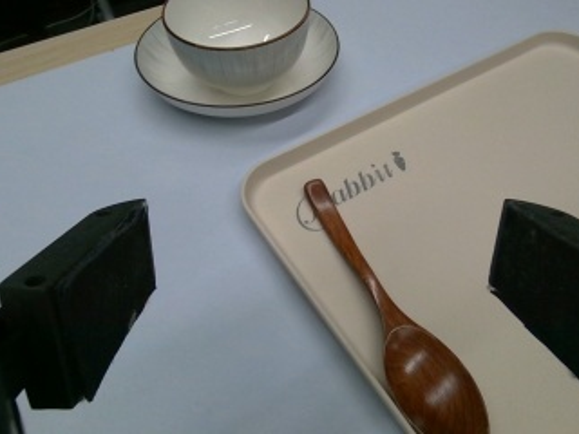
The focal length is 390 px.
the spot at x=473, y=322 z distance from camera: 22.6 cm
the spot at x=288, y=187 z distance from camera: 28.6 cm
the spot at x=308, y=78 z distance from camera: 34.0 cm
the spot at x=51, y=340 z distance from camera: 6.4 cm
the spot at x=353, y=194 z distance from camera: 28.2 cm
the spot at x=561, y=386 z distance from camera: 20.7 cm
